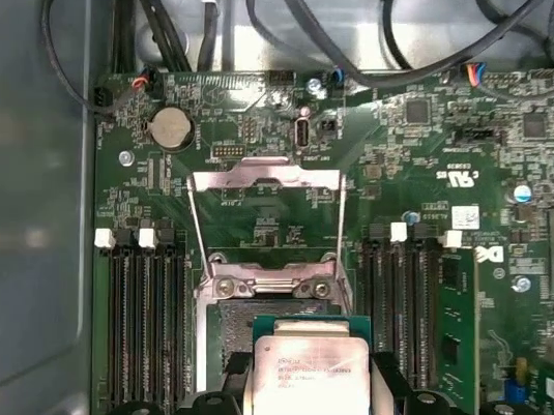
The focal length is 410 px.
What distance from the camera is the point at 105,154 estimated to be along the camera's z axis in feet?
0.69

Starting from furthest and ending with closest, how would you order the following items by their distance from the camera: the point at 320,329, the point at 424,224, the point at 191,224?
the point at 191,224 > the point at 424,224 > the point at 320,329

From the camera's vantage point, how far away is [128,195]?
8.17 inches

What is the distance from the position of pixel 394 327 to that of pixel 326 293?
3.7 centimetres

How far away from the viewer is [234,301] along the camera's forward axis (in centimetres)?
19.6

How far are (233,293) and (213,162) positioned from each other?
0.213 feet

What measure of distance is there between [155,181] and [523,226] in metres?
0.18

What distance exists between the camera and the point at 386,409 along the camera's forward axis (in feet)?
0.39

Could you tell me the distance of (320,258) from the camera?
0.20m

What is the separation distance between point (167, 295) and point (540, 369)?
0.564 ft

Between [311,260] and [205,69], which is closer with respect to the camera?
[311,260]

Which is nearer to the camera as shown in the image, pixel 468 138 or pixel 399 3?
pixel 468 138

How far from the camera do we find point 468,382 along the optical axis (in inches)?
6.54

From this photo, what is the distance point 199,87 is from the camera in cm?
20.9

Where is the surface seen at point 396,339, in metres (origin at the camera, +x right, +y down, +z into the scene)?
(0.057, 0.064, 0.195)

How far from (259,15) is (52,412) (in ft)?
0.71

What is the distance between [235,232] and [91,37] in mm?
122

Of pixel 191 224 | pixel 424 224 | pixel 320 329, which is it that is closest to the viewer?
pixel 320 329

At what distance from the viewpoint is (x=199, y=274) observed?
203mm

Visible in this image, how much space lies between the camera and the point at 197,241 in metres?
0.20

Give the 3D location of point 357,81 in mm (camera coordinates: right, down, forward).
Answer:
(37, -58, 187)

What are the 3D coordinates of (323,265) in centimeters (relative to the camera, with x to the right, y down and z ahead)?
(2.3, 2.8, 19.8)

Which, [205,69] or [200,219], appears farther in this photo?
[205,69]
